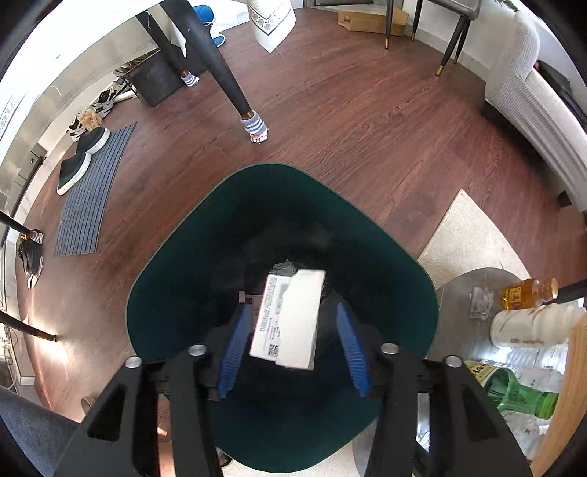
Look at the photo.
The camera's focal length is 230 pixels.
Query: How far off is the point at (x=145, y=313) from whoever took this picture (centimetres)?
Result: 17.7 cm
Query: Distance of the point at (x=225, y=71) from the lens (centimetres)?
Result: 33.8 cm
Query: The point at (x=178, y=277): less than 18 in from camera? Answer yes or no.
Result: yes
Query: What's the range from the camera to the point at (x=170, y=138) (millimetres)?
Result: 597 mm
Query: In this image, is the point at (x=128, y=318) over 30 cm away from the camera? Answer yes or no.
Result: no
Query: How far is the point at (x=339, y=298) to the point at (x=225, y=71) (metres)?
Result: 0.509 m
